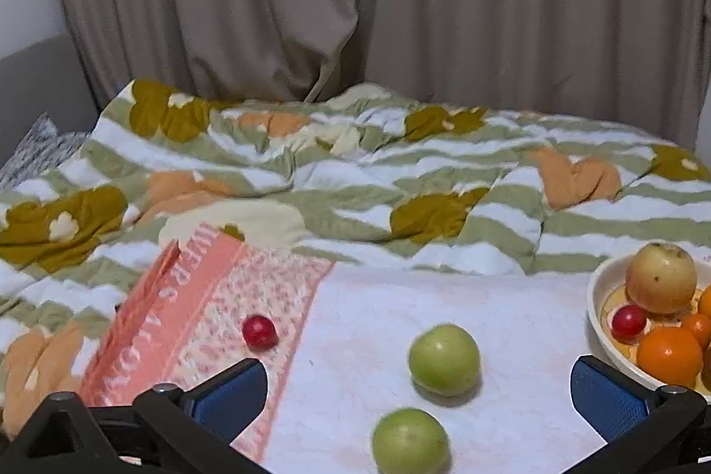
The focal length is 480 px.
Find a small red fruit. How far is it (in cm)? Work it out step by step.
Pixel: (260, 331)
Endpoints: (252, 314), (265, 351)
Size in the image = sqrt((265 - 252)^2 + (351 - 314)^2) = 39 px
Real size: about 3.4 cm
Distance from the camera = focal length * real size / size in the image = 480 * 3.4 / 39 = 41.8 cm
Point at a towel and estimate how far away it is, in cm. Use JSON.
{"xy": [355, 320], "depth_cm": 43.2}
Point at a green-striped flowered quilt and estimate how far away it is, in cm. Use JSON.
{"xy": [355, 180], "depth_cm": 97.2}
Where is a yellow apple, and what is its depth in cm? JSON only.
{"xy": [661, 279], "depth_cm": 39.7}
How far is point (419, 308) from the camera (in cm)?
44.5
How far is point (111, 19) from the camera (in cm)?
123.1
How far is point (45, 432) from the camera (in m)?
0.070
